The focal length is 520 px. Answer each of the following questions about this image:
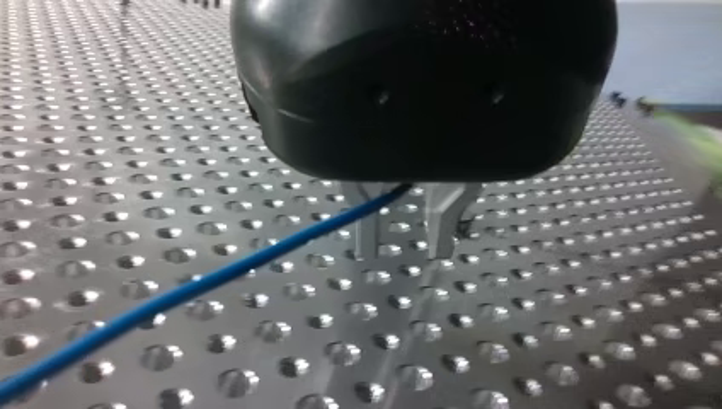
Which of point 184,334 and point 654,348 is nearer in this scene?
point 184,334

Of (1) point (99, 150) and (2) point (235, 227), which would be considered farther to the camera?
(1) point (99, 150)

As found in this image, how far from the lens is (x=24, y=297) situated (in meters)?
0.133

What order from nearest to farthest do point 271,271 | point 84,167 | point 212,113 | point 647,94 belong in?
point 271,271
point 84,167
point 212,113
point 647,94

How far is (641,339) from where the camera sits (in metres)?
0.171

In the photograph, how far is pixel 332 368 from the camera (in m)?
0.132

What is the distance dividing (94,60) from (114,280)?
24.8 centimetres

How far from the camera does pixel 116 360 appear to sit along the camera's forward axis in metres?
0.121

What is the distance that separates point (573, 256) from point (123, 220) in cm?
17.2

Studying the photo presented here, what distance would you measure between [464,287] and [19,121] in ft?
0.670

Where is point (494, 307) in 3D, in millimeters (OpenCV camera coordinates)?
(42, 29, 170)

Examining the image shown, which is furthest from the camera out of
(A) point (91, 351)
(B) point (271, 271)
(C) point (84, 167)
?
(C) point (84, 167)

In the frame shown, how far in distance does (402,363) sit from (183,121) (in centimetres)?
18.7

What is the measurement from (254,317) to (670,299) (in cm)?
15.7

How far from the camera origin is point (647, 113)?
0.547m

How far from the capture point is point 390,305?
0.525ft

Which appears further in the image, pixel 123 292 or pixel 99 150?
pixel 99 150

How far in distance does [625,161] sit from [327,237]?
0.266m

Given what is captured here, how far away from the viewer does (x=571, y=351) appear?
0.157 m

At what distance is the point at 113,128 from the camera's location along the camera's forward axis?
244 mm

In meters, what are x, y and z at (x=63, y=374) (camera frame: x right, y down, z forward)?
(-0.067, 0.034, 0.114)

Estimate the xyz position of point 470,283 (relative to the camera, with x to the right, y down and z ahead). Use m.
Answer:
(0.036, 0.022, 0.181)

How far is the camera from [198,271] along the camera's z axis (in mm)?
156
